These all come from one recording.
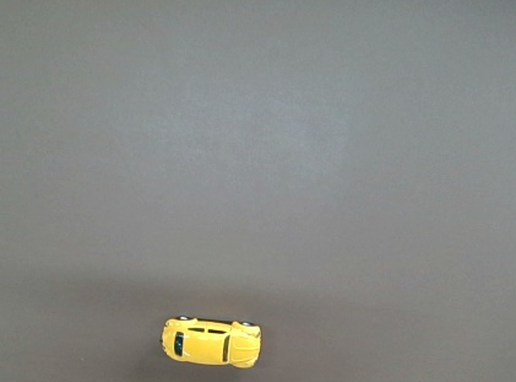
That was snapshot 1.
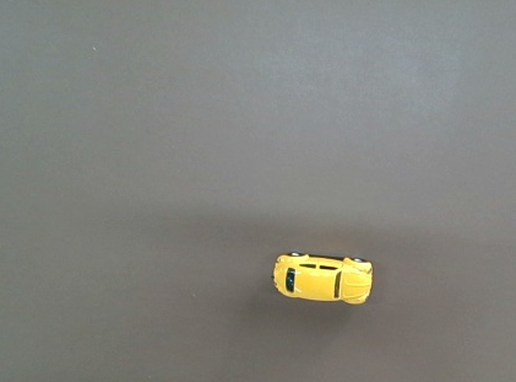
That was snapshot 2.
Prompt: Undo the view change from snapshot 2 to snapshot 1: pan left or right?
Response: Left

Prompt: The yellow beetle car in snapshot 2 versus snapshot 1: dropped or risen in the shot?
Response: Risen

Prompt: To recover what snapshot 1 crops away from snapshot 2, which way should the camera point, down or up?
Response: Down

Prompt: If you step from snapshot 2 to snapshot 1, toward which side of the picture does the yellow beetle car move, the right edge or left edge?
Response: Left edge

